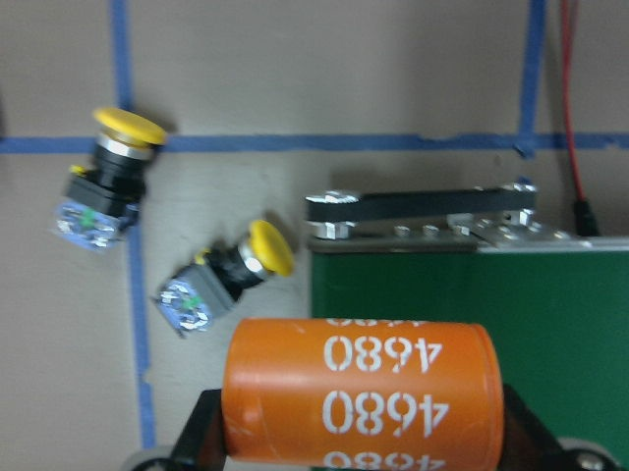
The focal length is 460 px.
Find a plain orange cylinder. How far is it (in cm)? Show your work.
Location: (332, 392)
Edge pixels: (223, 390), (501, 398)
Size in pixels = sqrt((501 - 223)^2 + (398 - 390)^2) = 278 px
True size ≈ 8.0 cm
Depth = focal length * true size / size in pixels = 460 * 8.0 / 278 = 13.2 cm
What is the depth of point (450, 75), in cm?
26.6
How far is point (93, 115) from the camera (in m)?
0.27
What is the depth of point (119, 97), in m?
0.27
